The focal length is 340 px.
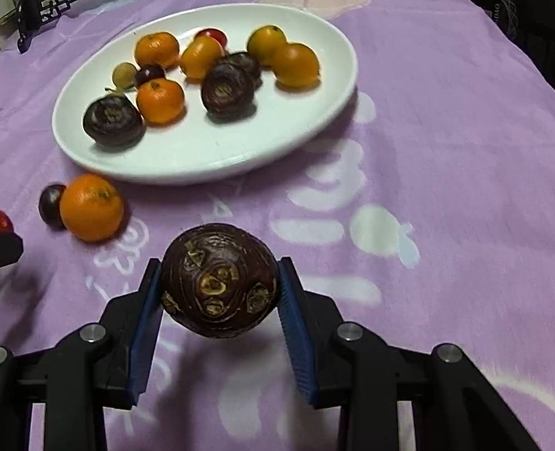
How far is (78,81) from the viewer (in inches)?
10.23

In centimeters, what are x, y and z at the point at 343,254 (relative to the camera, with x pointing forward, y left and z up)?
(17.9, -3.5, -1.6)

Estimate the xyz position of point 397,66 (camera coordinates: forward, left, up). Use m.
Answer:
(0.273, -0.114, 0.138)

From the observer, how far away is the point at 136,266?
0.611 feet

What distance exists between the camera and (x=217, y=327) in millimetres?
105

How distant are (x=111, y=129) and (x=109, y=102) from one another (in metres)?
0.025

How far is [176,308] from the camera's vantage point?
0.347 feet

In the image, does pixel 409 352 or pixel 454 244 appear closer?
pixel 409 352

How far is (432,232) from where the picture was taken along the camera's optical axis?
0.592 ft

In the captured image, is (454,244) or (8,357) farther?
(454,244)

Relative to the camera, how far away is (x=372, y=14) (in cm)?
34.0

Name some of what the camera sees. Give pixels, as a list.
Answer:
- dark brown water chestnut (219, 287)

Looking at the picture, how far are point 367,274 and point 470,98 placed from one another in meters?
0.187

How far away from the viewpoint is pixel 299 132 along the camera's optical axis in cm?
18.8

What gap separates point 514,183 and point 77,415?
0.252m

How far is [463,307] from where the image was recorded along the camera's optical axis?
0.154m

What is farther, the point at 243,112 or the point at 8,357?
the point at 243,112

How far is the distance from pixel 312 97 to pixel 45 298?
0.235m
